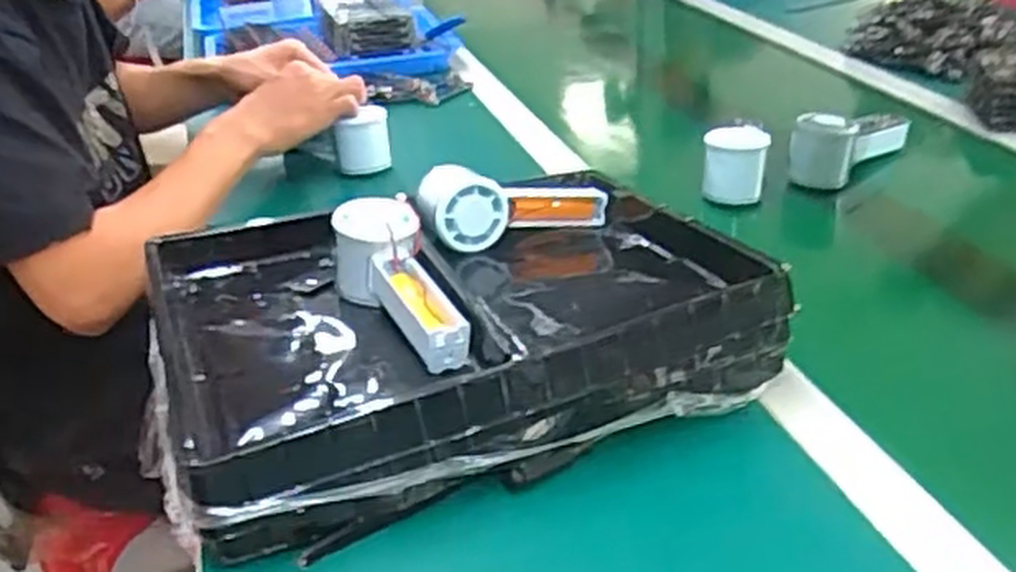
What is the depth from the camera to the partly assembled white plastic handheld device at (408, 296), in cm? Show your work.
Edges: (351, 199), (435, 374)
Real size across the view ≈ 12.8 cm
Apparent size = √((435 - 351)² + (374 - 199)²) = 194 px
Focal length ≈ 920 px
Distance = focal length × real size / apparent size = 920 × 12.8 / 194 = 60.7 cm
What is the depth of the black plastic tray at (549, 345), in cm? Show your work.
Edges: (168, 406), (796, 308)
Real size across the view ≈ 43.7 cm
Apparent size = √((796 - 168)² + (406 - 308)²) = 636 px
Distance = focal length × real size / apparent size = 920 × 43.7 / 636 = 63.2 cm
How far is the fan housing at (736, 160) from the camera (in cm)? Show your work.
Edges: (737, 124), (737, 206)
Real size across the view ≈ 7.7 cm
Apparent size = 206 - 124 = 82 px
Distance = focal length × real size / apparent size = 920 × 7.7 / 82 = 86.4 cm
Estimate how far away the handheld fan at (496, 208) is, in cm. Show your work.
Edges: (416, 192), (605, 224)
Real size across the view ≈ 15.3 cm
Apparent size = √((605 - 416)² + (224 - 192)²) = 192 px
Distance = focal length × real size / apparent size = 920 × 15.3 / 192 = 73.3 cm
